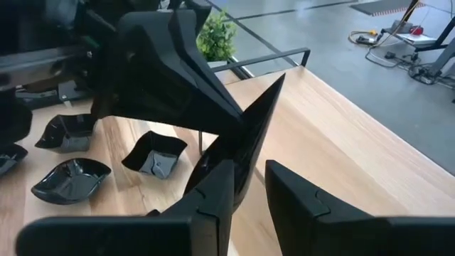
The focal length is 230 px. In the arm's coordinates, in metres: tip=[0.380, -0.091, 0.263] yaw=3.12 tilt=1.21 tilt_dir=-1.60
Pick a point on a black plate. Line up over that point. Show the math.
Black plate: at (257, 124)
Going straight down, the gripper lands at: (250, 168)
Error right in the picture ≈ 0.004 m
Error up in the picture ≈ 0.017 m
Picture right, in the arm's axes = (cos(yaw), sin(yaw)) = (cos(3.12), sin(3.12)) = (-1.000, 0.022)
Picture up, in the arm's axes = (-sin(yaw), cos(yaw)) = (-0.022, -1.000)
Move = error right × picture right + error up × picture up = 0.004 × (-1.000, 0.022) + 0.017 × (-0.022, -1.000) = (-0.004, -0.017) m
New position = tip + move = (0.380, -0.091) + (-0.004, -0.017) = (0.376, -0.108) m
Distance to move = √((-0.004)² + (-0.017)²) = 0.017 m
Lined up already (within 0.02 m)? 0.017 < 0.02, so yes
